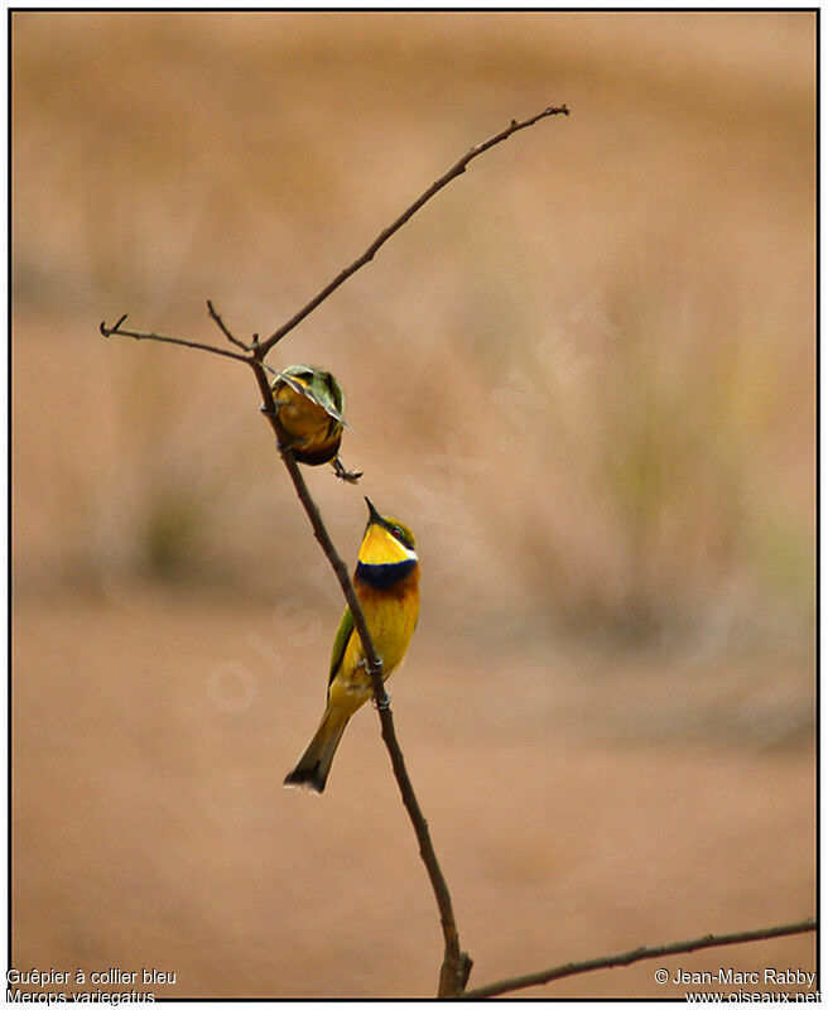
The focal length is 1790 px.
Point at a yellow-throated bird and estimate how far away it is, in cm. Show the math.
Location: (385, 630)
Edges: (312, 789), (405, 527)
Size in pixels = sqrt((405 - 312)^2 + (789 - 527)^2) = 278 px
Physical size: about 15.1 cm
Depth = focal length * physical size / size in pixels = 1790 * 15.1 / 278 = 97.2 cm
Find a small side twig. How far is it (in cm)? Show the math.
Location: (635, 957)
Edges: (463, 992), (814, 922)
Size in pixels = sqrt((814 - 463)^2 + (992 - 922)^2) = 358 px
Physical size: about 18.0 cm
Depth = focal length * physical size / size in pixels = 1790 * 18.0 / 358 = 90.0 cm
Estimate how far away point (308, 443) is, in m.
0.787
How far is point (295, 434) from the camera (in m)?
0.789
